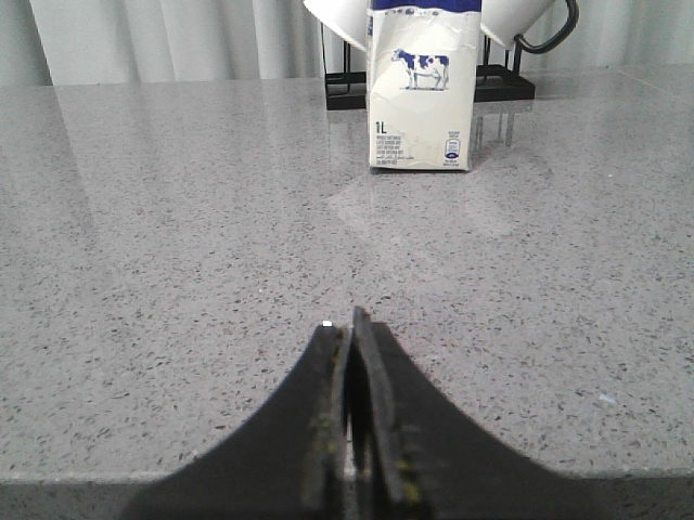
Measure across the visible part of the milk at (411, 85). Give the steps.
Real span ≈ 7.1 cm
Edge pixels: (368, 85), (474, 85)
Apparent span = 474 - 368 = 106 px
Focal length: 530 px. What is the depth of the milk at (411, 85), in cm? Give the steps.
Depth = focal length * real span / apparent span = 530 * 7.1 / 106 = 35.5 cm
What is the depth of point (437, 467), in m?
0.060
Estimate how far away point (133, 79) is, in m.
0.745
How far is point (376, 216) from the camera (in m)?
0.336
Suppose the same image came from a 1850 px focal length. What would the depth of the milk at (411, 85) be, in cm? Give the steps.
Depth = focal length * real span / apparent span = 1850 * 7.1 / 106 = 123.9 cm
